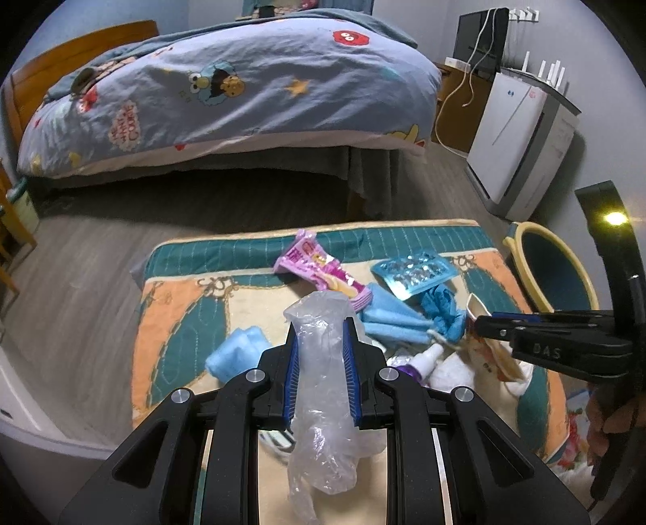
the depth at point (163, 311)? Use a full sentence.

Point (163, 311) has a depth from the camera of 0.235 m.

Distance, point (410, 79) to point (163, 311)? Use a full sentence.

Point (163, 311) lies at a distance from point (410, 79) of about 0.533 m.

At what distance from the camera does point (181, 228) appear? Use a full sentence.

The picture puts point (181, 228) at a depth of 0.632 m.

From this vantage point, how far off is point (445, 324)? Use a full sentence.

From the lens, point (445, 324) is about 0.230 m away.

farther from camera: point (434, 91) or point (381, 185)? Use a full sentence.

From the camera's viewpoint, the farther of point (434, 91) and point (381, 185) is point (381, 185).

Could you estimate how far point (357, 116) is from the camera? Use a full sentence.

Point (357, 116) lies at roughly 0.394 m from the camera.

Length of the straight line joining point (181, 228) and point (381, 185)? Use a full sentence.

The direct distance between point (181, 228) and point (381, 185) works out to 0.563 m.

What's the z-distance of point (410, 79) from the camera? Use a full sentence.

Seen from the camera, point (410, 79) lies at a depth of 0.341 m.

